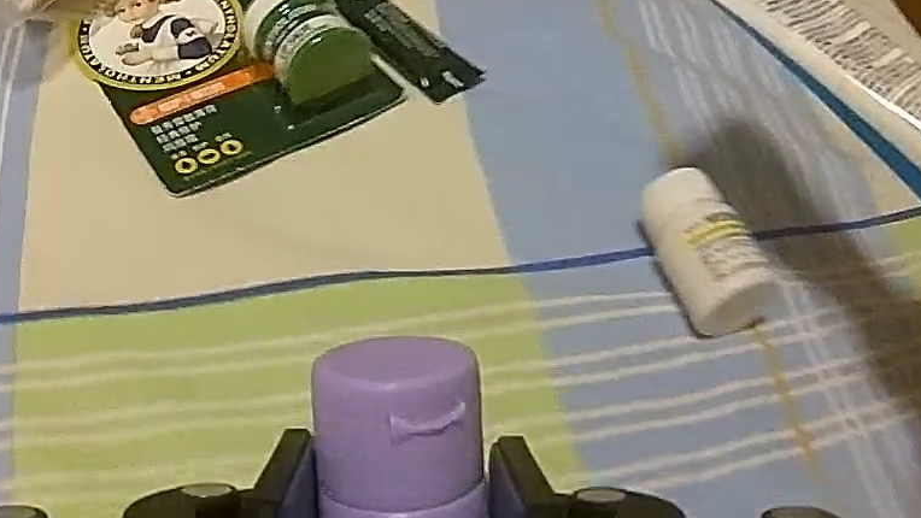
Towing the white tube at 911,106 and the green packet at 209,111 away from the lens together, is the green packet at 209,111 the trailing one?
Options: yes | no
no
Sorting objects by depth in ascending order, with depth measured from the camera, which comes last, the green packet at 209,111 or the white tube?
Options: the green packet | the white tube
the green packet
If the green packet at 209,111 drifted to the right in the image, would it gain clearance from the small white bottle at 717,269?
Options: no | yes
no
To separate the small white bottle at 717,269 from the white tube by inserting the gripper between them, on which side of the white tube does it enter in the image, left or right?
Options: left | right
left
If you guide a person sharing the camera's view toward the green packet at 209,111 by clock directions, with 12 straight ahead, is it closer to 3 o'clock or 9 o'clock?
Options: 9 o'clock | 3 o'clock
9 o'clock
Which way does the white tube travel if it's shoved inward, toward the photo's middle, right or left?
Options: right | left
left
